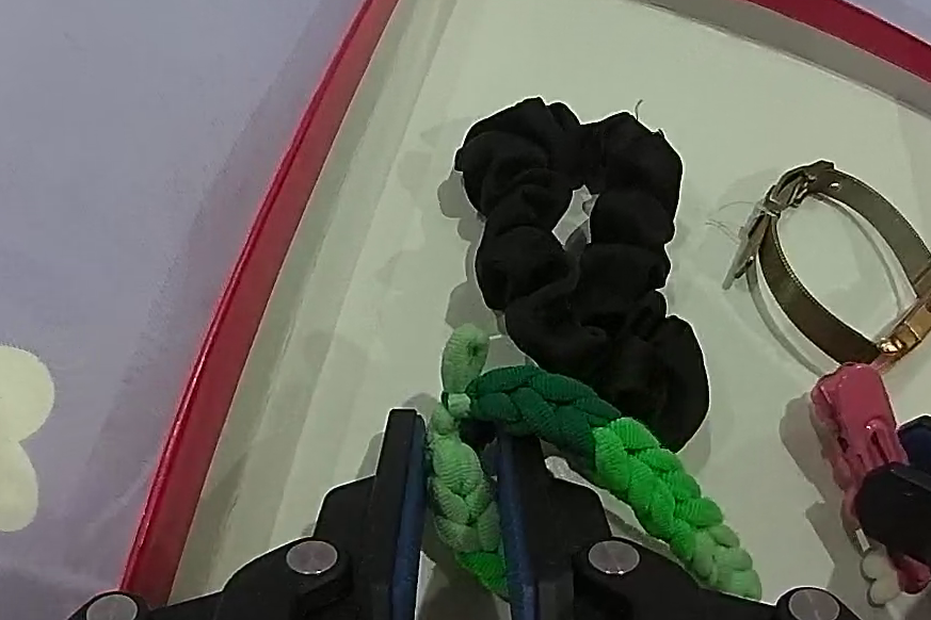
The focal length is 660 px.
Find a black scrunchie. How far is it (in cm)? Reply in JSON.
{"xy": [592, 316], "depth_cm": 12.4}
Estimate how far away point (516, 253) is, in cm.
13.0
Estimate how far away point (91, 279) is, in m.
0.13
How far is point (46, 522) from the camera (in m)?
0.10
